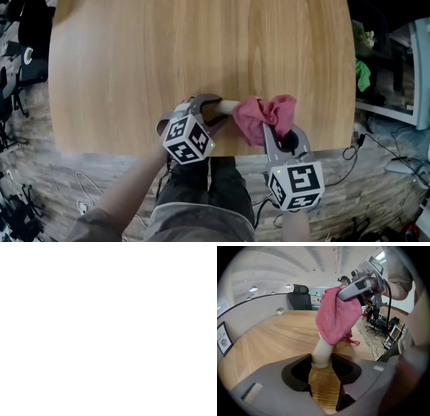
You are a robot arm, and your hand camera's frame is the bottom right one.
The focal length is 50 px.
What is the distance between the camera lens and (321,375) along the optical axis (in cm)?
8.7

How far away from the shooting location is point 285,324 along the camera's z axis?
258mm

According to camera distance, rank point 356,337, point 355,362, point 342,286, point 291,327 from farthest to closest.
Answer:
1. point 291,327
2. point 356,337
3. point 342,286
4. point 355,362

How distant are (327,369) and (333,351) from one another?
0.05 metres

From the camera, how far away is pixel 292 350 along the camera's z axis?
133 mm

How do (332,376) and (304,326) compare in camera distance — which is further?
(304,326)

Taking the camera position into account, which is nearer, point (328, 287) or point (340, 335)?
point (340, 335)

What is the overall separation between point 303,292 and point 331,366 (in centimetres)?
110.9

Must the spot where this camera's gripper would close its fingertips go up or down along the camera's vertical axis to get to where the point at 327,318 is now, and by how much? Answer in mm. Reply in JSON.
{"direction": "up", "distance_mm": 80}

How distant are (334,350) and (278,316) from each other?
564mm

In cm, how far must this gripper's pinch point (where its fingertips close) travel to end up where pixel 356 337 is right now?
15.9

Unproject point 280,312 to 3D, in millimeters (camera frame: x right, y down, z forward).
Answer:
(-423, -186, 404)

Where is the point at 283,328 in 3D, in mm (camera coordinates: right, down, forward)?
(-205, -11, 227)

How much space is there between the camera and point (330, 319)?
0.340 ft

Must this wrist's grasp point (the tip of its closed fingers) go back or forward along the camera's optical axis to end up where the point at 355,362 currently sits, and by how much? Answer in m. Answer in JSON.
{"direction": "back", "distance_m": 0.059}

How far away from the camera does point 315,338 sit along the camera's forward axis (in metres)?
0.18

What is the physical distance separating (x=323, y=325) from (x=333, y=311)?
0.120ft

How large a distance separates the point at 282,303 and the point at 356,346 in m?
0.88

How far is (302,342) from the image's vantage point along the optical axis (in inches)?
6.39

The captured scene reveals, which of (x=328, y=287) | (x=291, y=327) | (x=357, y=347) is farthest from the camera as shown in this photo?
(x=328, y=287)

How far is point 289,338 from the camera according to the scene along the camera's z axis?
17.1 cm

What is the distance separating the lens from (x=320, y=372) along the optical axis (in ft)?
0.30

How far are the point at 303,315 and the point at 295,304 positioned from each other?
48.9 cm

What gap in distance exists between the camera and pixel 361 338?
18.0 cm

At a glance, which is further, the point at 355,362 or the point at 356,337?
the point at 356,337

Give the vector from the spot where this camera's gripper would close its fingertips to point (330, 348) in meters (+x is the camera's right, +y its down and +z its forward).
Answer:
(0.012, -0.013, 0.000)

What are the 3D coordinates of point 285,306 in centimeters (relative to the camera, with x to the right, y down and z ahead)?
(-53.6, -35.2, 60.9)
